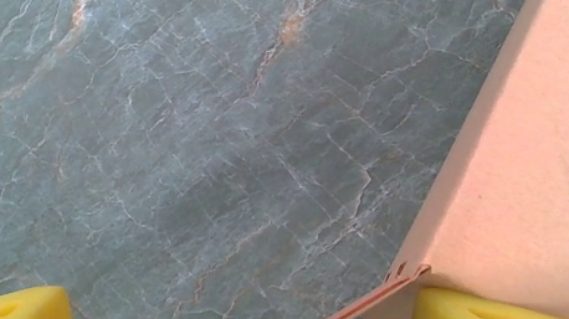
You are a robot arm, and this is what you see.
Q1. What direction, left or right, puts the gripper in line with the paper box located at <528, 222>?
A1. right

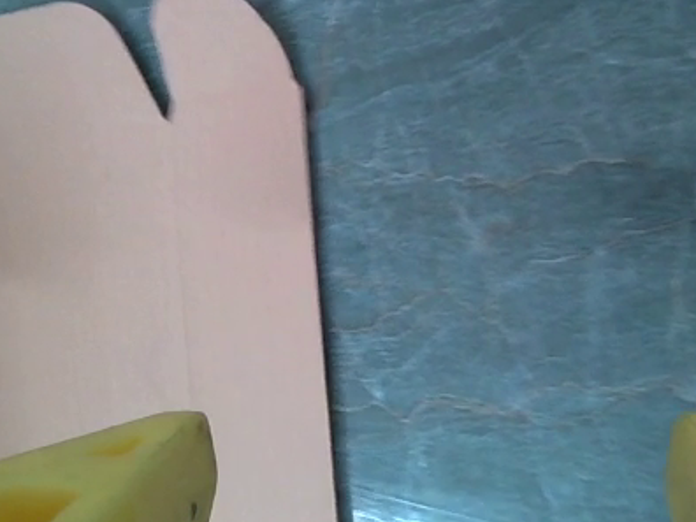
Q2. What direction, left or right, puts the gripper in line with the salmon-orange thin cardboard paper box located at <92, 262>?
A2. left

